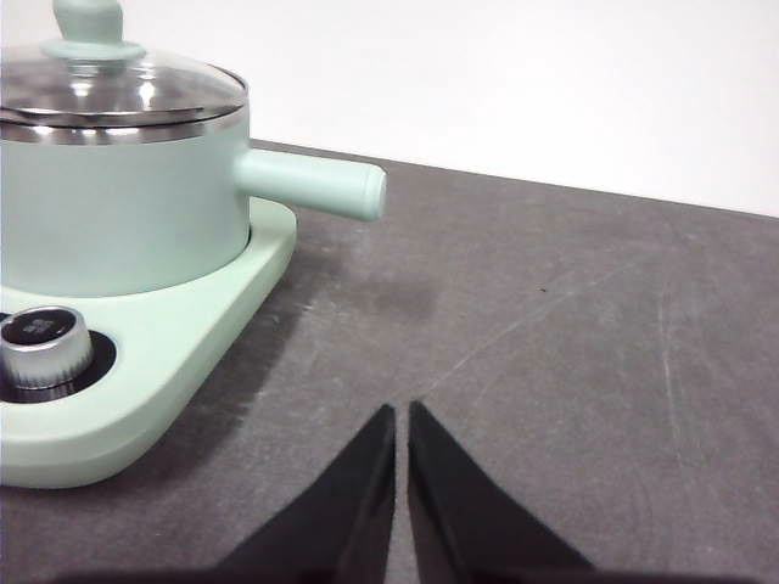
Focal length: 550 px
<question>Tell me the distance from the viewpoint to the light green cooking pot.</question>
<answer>0.256 meters</answer>
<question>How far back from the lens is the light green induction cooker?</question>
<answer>0.274 meters</answer>
